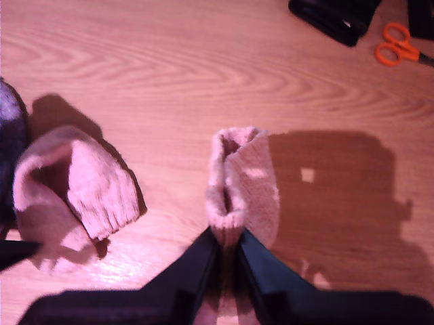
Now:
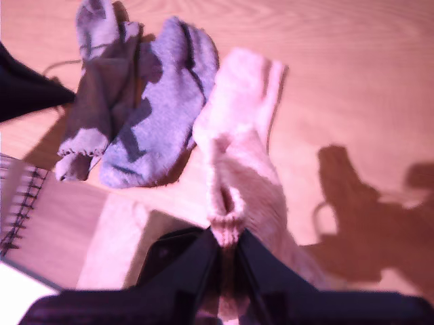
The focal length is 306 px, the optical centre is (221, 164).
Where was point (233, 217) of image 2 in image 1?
moved
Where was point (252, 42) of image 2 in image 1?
[70, 94]
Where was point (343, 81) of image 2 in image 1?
[178, 135]
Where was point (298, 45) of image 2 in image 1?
[125, 96]
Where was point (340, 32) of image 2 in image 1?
[169, 81]
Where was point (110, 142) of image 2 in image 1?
out of view
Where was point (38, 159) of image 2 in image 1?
out of view
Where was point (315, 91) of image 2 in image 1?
[151, 148]
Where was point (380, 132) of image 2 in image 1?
hidden
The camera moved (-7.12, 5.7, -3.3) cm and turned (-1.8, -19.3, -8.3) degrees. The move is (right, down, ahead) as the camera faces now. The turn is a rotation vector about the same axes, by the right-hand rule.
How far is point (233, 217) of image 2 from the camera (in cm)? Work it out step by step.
In image 1: it moved, so can't triangulate
Depth by eye ≈ 10.2 cm
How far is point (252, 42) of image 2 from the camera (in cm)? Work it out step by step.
In image 1: (70, 94)
Lens distortion: small
With the camera's turn undone = (70, 94) rotated by (1.8, 19.3, 8.3) degrees = (194, 78)
Disparity in x = 194 - 252 = -58 px
Pixels from centre = 194 - 221 = -27 px
Depth = (focal length * move right - pixels from centre * move ahead) / disparity = (306 * (-7.12) - (-27) * (-3.3)) / (-58) = (-2178.72 - 89.1) / (-58) = -2267.82 / (-58) = 39.1 cm
